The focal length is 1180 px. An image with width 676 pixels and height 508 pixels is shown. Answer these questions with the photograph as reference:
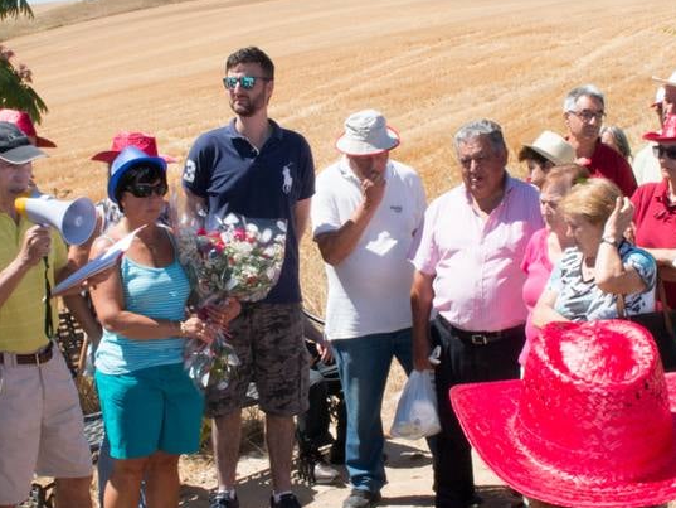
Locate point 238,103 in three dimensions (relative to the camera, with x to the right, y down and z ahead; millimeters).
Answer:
(-483, -730, 5711)

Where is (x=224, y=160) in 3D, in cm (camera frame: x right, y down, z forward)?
(-55, -45, 570)

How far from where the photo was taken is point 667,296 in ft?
18.6

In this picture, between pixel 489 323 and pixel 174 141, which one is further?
pixel 174 141

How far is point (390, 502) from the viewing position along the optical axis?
6248mm

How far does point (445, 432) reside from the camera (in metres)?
5.86

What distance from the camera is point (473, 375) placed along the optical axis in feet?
18.8

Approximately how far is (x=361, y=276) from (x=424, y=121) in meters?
19.6

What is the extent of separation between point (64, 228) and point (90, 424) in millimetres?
2162

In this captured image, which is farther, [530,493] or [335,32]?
[335,32]

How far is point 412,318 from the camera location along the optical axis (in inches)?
238

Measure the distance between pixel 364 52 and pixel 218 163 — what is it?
31.9m

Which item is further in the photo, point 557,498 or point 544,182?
point 544,182

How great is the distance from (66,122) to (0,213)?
28839mm

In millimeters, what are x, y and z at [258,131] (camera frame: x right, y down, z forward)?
(-388, -600, 5757)

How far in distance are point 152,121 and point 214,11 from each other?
28140mm

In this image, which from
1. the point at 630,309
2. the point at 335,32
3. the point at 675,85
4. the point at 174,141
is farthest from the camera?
the point at 335,32

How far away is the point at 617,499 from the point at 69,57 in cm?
4854

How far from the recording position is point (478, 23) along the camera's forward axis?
40941 mm

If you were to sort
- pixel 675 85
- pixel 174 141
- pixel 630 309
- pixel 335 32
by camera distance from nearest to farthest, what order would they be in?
pixel 630 309, pixel 675 85, pixel 174 141, pixel 335 32

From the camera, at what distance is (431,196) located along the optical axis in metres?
17.7

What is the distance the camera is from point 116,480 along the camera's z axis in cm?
507

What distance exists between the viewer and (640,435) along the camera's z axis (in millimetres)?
2146
